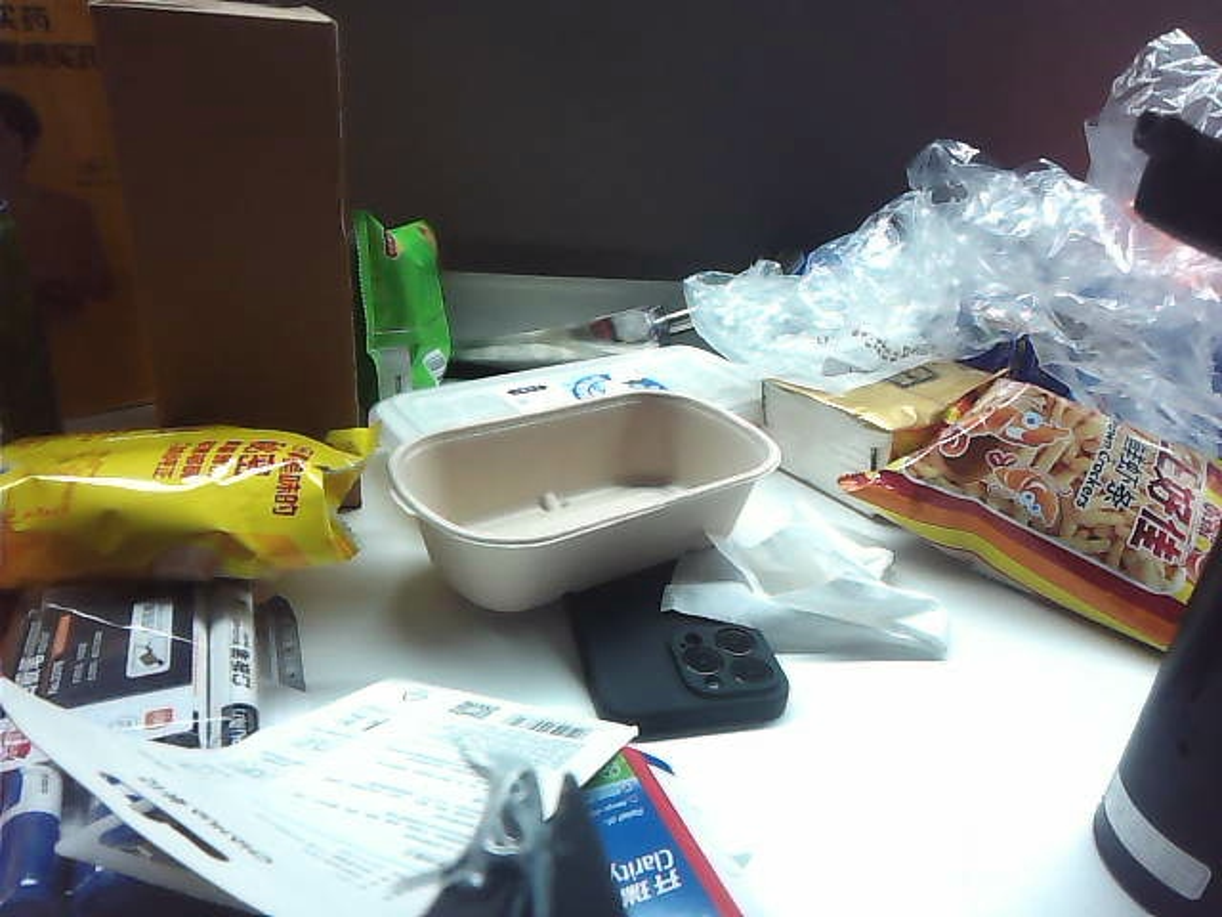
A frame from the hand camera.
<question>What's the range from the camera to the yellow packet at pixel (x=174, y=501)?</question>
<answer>33.0 cm</answer>
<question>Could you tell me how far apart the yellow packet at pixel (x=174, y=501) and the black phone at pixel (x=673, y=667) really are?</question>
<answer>20.4 cm</answer>
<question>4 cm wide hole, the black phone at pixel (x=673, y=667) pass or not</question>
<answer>no</answer>
